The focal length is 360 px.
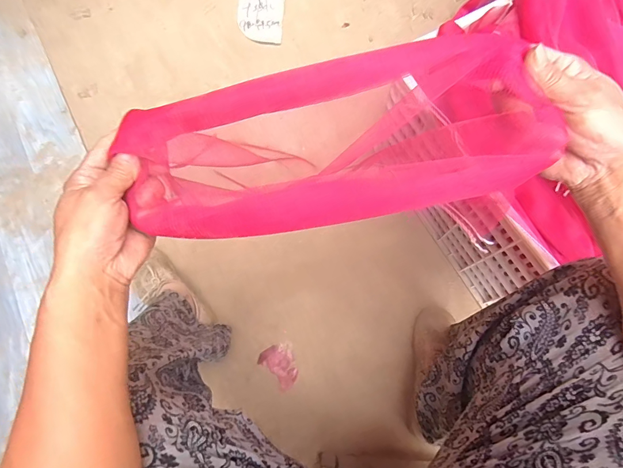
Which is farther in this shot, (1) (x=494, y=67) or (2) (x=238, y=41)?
(2) (x=238, y=41)

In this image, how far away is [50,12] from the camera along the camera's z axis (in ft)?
3.346

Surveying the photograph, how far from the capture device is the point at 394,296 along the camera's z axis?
0.761 meters

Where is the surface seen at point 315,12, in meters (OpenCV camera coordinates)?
(0.010, -0.620, 1.017)

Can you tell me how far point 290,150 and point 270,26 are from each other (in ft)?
1.265

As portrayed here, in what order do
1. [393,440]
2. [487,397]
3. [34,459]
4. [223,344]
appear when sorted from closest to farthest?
[34,459] → [487,397] → [223,344] → [393,440]

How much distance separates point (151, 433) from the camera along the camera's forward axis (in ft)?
1.062

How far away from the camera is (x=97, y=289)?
0.274 metres

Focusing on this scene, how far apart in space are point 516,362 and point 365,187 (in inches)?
11.30

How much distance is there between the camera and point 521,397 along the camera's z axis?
1.272 ft

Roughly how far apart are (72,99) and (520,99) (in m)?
1.069

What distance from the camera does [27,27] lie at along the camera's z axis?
100.6 cm

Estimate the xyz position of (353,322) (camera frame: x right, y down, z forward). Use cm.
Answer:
(8.9, 18.6, 76.4)

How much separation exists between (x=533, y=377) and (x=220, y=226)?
35.7 centimetres

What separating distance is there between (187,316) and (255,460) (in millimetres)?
351

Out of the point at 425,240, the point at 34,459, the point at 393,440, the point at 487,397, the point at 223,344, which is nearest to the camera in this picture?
the point at 34,459

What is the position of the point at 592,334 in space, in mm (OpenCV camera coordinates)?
(265, 95, 343)

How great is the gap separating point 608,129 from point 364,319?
22.56 inches

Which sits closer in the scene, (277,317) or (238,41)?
(277,317)

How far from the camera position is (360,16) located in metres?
1.009

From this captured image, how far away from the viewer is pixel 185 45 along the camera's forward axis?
99.0 cm

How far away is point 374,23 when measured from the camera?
1002 millimetres

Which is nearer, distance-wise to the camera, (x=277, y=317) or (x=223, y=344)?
(x=223, y=344)
